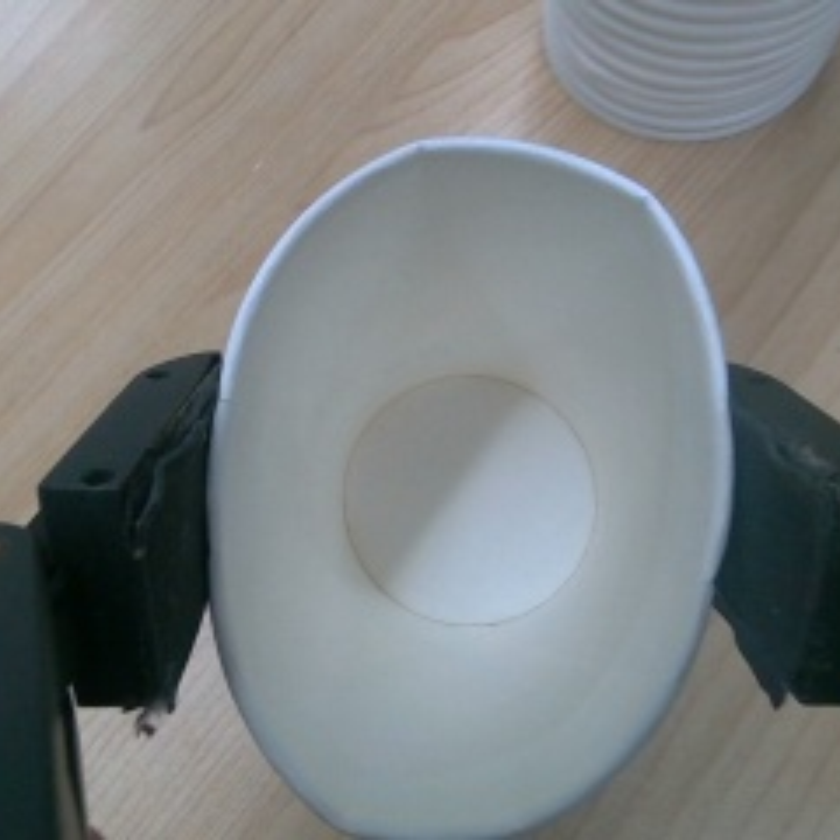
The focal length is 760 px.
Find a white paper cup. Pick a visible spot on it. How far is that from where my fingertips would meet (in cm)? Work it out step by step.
Where the fingertips would meet: at (470, 433), depth ≈ 11.2 cm
White paper cup: at (684, 68), depth ≈ 16.7 cm
Ahead = object depth - fingertip depth = 16.7 - 11.2 = 5.5 cm
Right of the fingertips ≈ 5.2 cm
Down from the fingertips ≈ -8.0 cm
Distance = √(ahead² + right² + down²) = √(5.5² + 5.2² + (-8.0)²) = 11.0 cm
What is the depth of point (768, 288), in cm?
17.9
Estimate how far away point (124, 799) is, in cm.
17.4
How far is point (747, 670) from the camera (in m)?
0.16
